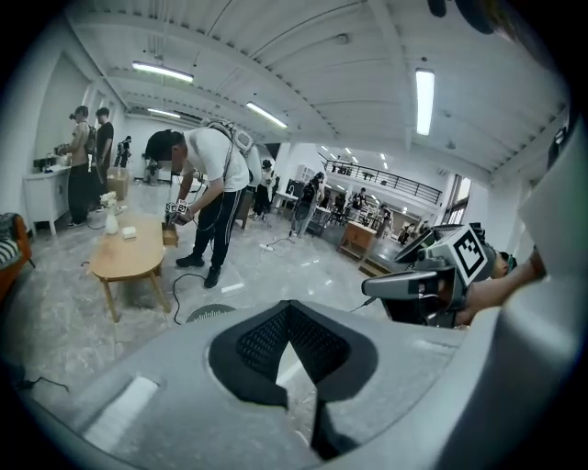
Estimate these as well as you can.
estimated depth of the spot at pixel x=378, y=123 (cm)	209
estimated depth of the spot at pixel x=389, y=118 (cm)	181
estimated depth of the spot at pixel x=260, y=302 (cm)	120
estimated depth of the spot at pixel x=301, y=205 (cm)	300
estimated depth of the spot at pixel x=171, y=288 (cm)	95
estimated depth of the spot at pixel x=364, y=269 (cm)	252
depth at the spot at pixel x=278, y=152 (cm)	480
